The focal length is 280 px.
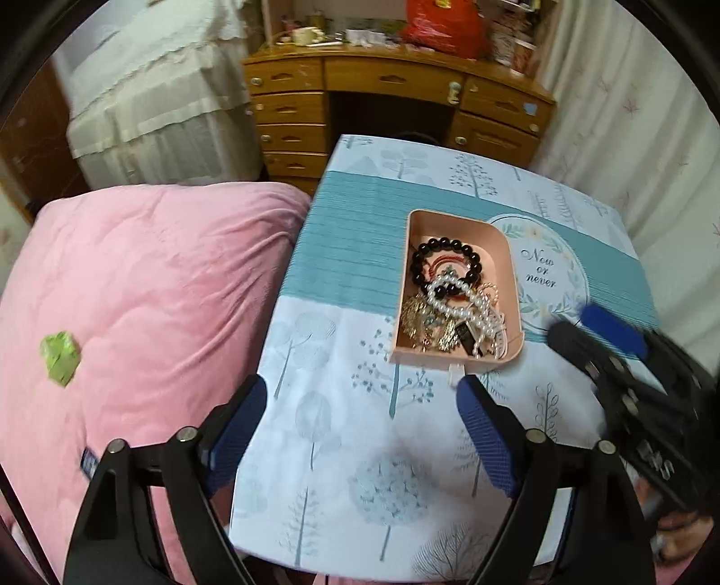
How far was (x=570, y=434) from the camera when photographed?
9.09 inches

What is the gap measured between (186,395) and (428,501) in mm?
395

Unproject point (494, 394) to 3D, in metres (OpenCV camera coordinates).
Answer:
(0.145, 0.095, 0.260)

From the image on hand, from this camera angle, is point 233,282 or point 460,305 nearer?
point 460,305

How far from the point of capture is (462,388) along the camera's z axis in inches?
4.34

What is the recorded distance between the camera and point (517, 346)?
0.241 meters

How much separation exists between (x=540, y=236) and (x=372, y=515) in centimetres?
43.7

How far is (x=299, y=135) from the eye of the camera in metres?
1.004

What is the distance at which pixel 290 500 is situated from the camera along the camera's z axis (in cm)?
21.5

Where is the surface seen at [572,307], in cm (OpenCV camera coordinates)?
(30.0, 0.3, 30.4)

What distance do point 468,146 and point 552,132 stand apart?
1.143ft

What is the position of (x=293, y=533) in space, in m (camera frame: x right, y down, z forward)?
(-0.064, 0.224, 0.199)

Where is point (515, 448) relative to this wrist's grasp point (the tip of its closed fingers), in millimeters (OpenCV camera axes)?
(48, 9, -64)

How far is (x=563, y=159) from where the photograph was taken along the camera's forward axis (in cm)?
61.7

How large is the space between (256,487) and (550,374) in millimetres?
348

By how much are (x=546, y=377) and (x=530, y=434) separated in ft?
0.846

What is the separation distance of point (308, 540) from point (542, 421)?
10.99 inches

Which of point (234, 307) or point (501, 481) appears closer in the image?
point (501, 481)

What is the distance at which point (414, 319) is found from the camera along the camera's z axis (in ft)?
0.944

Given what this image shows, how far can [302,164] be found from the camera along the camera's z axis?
1150 mm

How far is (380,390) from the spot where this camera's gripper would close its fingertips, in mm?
145

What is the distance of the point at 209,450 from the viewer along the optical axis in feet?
0.219

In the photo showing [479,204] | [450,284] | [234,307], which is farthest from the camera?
[234,307]

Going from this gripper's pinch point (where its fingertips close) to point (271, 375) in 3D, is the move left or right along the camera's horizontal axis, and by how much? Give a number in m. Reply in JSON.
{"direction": "left", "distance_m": 0.090}

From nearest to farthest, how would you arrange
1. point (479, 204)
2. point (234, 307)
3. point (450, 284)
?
point (450, 284)
point (479, 204)
point (234, 307)

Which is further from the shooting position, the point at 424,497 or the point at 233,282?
the point at 233,282

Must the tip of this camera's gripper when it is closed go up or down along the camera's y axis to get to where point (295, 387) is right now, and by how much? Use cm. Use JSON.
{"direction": "down", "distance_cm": 4.7}
